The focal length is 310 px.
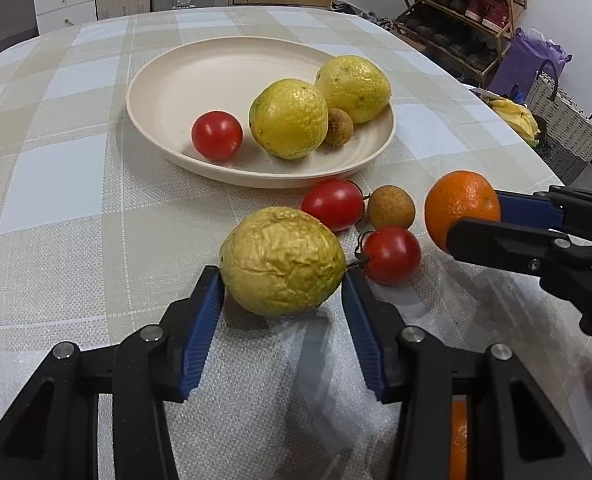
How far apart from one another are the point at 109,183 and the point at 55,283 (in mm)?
76

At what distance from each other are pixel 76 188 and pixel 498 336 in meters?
0.267

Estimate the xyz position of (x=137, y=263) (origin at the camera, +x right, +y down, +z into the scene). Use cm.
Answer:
(-8.4, 1.5, 14.9)

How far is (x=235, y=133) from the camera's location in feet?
0.597

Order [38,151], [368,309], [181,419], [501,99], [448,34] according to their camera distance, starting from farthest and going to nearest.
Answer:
1. [448,34]
2. [501,99]
3. [38,151]
4. [181,419]
5. [368,309]

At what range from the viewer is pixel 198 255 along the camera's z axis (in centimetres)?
16.0

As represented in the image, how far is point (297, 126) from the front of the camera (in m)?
0.173

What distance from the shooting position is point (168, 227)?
165 millimetres

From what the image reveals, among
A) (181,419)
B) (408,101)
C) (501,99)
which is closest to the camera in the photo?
(181,419)

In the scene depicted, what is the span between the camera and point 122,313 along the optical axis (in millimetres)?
132

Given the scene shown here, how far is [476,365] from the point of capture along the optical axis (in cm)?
6.3

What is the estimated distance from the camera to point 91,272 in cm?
13.8

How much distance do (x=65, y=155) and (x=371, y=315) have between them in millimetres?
226

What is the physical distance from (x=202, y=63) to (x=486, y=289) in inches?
11.92

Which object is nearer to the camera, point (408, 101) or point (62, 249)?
point (62, 249)

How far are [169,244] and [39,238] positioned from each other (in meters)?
0.086

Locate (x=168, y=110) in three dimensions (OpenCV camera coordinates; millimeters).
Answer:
(-101, -100, 213)

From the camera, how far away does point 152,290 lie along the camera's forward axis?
143 millimetres

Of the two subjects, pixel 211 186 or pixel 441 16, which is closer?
pixel 211 186

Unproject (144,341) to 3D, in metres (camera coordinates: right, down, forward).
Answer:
(-0.038, 0.027, 0.069)

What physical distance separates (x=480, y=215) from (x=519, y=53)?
1.576 meters

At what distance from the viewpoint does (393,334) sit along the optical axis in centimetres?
7.6

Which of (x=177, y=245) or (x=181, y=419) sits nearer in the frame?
(x=181, y=419)
